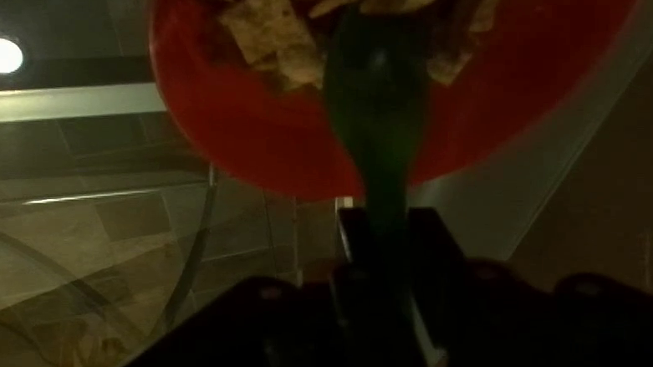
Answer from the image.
Query: Is the camera closer to the green spoon @ column 380, row 88 than to the red bowl @ column 510, row 105? Write 1 for yes and 0 for no.
Result: 1
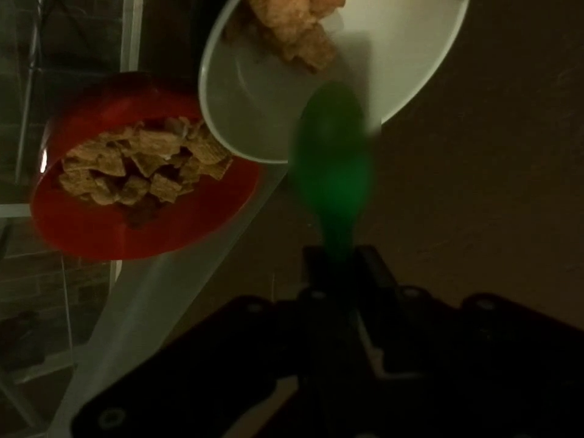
Query: Is the camera closer to the white bowl @ column 258, row 115 than to the green spoon @ column 334, row 163? Write 1 for yes and 0 for no.
Result: 0
